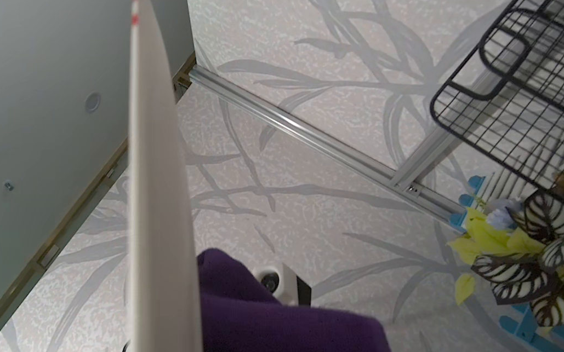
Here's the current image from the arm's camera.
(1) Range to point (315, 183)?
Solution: 89.3 centimetres
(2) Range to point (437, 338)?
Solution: 79.4 centimetres
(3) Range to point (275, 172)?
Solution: 89.8 centimetres
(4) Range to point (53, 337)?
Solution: 70.0 centimetres
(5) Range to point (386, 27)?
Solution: 62.6 centimetres
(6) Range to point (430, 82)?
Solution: 66.7 centimetres
